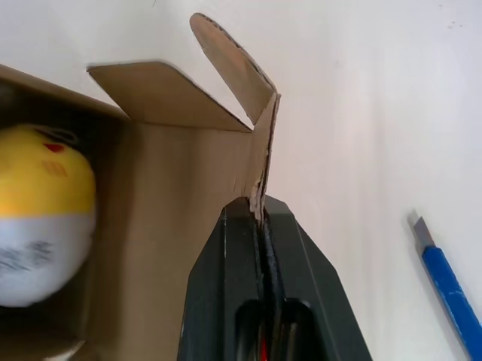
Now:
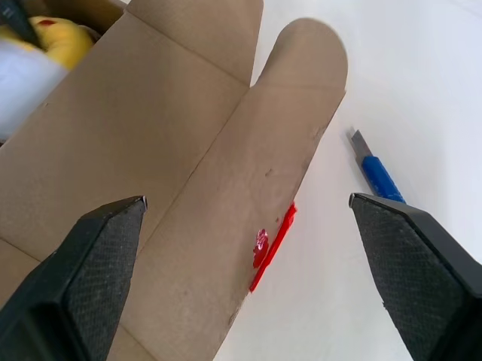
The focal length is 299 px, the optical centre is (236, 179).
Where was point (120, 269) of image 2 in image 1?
on the gripper
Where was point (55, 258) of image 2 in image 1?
on the gripper
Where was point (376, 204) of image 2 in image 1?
on the gripper
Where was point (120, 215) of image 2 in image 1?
on the gripper
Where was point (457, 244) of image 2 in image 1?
on the gripper
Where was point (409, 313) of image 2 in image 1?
on the gripper
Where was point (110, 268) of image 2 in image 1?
on the gripper
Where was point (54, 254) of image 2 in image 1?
on the gripper
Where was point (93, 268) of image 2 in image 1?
on the gripper
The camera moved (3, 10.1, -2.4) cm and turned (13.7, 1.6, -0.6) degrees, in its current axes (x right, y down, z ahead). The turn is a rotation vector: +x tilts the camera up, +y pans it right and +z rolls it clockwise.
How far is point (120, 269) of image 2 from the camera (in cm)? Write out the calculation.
In image 1: it moves with the camera, so can't triangulate
Depth ~ 7.8 cm
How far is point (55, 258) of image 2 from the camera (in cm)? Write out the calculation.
In image 1: it moves with the camera, so can't triangulate
Depth ~ 6.2 cm
